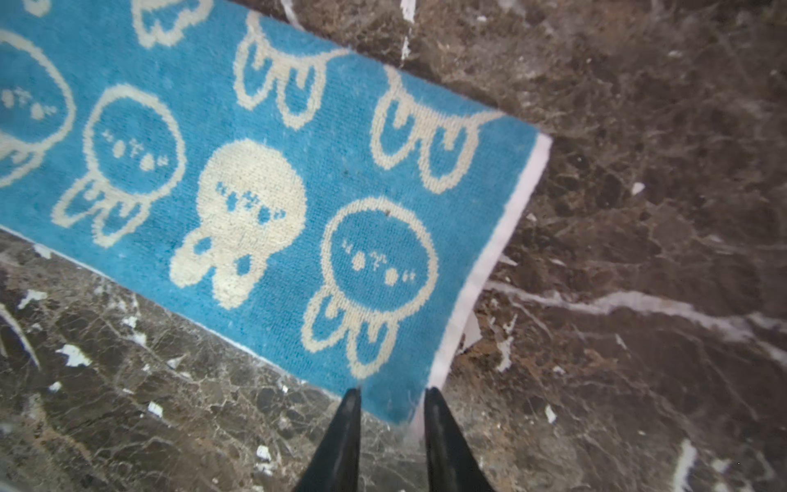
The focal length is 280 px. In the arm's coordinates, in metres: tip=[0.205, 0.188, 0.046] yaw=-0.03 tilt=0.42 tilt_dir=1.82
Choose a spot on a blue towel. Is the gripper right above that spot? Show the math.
Blue towel: at (283, 187)
Where the gripper would land: (392, 380)
Gap right in the picture ≈ -0.046 m
Gap up in the picture ≈ 0.073 m
Picture right, in the arm's axes = (cos(yaw), sin(yaw)) = (cos(-0.03), sin(-0.03)) = (1.000, -0.030)
Picture up, in the arm's axes = (-sin(yaw), cos(yaw)) = (0.030, 1.000)
Move = gap right × picture right + gap up × picture up = -0.046 × (1.000, -0.030) + 0.073 × (0.030, 1.000) = (-0.044, 0.074) m
Goal = tip + move = (0.205, 0.188) + (-0.044, 0.074) = (0.161, 0.262) m
Distance to move = √((-0.044)² + 0.074²) = 0.086 m
Lined up (within 0.02 m)? 0.086 ≥ 0.02, so no
